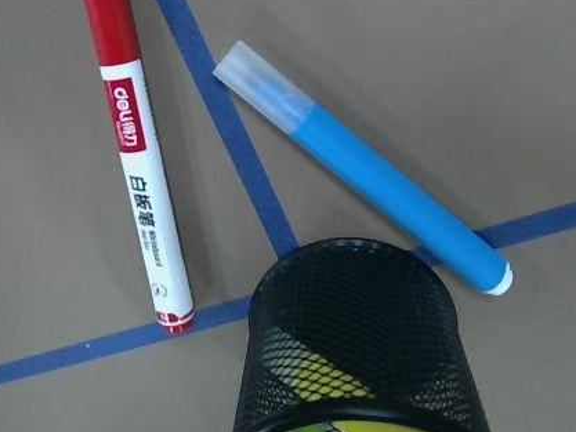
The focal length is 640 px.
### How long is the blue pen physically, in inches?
about 5.2 inches

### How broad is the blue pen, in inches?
about 0.6 inches

